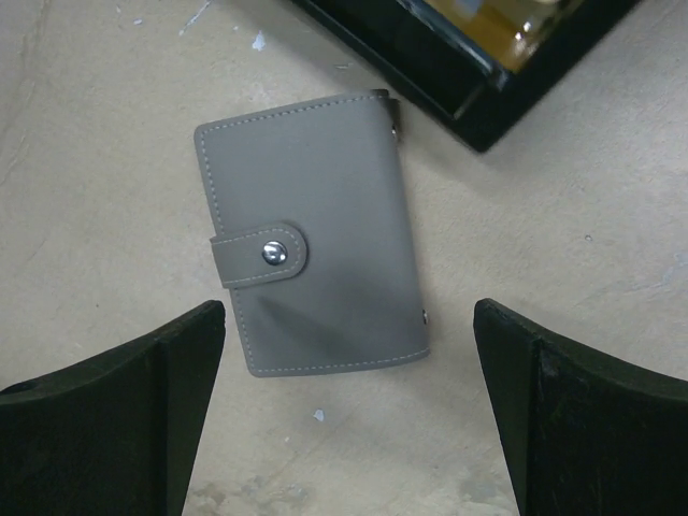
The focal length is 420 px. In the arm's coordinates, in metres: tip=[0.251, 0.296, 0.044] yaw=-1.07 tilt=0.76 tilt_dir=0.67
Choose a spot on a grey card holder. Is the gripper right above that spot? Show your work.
Grey card holder: pixel (314, 244)
Spot straight below the gripper: (354, 299)
Gap right in the picture ≈ -0.016 m
Gap up in the picture ≈ 0.021 m
Picture right, in the arm's axes = (cos(yaw), sin(yaw)) = (cos(-1.07), sin(-1.07)) = (0.480, -0.877)
Picture up, in the arm's axes = (-sin(yaw), cos(yaw)) = (0.877, 0.480)
Move = gap right × picture right + gap up × picture up = -0.016 × (0.480, -0.877) + 0.021 × (0.877, 0.480) = (0.011, 0.024) m
Goal = tip + move = (0.251, 0.296) + (0.011, 0.024) = (0.262, 0.320) m
Length of the move = √(0.011² + 0.024²) = 0.026 m
Lined up (within 0.02 m)? 0.026 ≥ 0.02, so no
